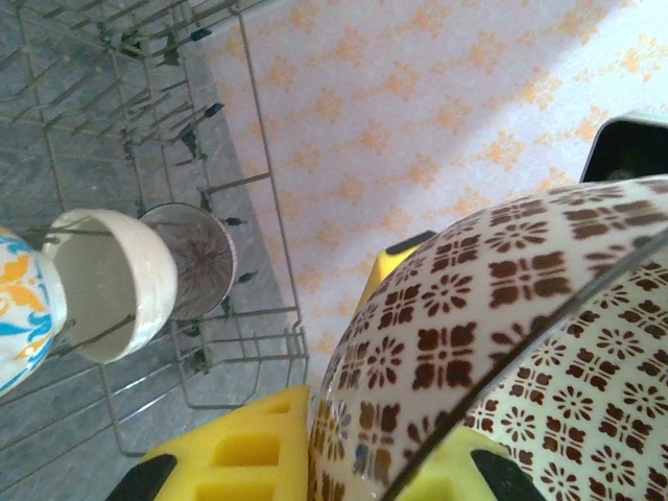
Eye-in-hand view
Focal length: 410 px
Prompt: Give me the depth of the surface at (117, 318). (in meters) Roughly is fine. Just the number.
Response: 0.33

Prompt: From where this photo was taken, how far away is the surface at (86, 89), in meters? Roughly is fine. Just the number.
Response: 0.43

Prompt: the surface at (138, 396) or the surface at (159, 457) nearer to camera
Response: surface at (159, 457)

Prompt: Report the depth value at the surface at (581, 214). (in meters) Roughly is fine. Just the number.
Response: 0.05

Prompt: Find which of the surface at (368, 340) and the surface at (542, 425) lies farther from the camera.
Response: surface at (542, 425)

